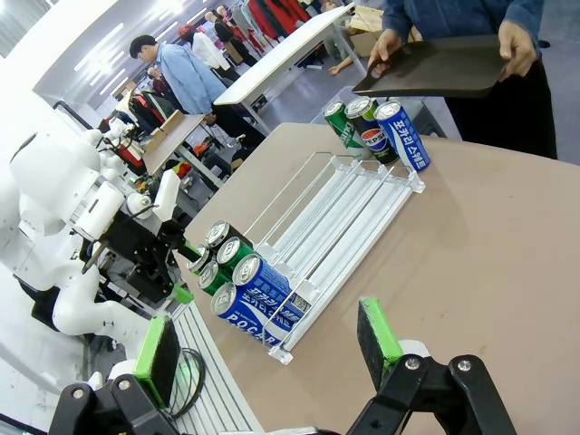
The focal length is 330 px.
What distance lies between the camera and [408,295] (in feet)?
1.424

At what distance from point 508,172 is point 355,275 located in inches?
11.87

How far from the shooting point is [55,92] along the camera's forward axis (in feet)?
10.996

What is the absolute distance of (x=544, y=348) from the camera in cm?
26.9

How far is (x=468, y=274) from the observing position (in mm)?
394

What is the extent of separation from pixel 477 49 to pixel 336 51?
12.033ft

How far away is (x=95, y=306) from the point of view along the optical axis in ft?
2.592

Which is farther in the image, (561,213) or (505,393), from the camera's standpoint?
(561,213)

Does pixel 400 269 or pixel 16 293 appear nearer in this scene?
pixel 400 269

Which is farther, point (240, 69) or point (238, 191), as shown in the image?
point (240, 69)

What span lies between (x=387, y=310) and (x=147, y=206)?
35.8 centimetres

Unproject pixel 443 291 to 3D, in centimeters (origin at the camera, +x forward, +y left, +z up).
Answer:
(40.3, -20.5, -8.8)

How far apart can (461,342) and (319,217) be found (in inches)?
15.03

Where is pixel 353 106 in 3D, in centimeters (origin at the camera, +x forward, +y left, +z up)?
(57.6, -11.8, 22.0)

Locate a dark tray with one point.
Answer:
(435, 68)

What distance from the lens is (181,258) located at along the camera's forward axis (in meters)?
0.972

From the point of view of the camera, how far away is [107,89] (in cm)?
385.0

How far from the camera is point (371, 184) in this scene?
24.35 inches
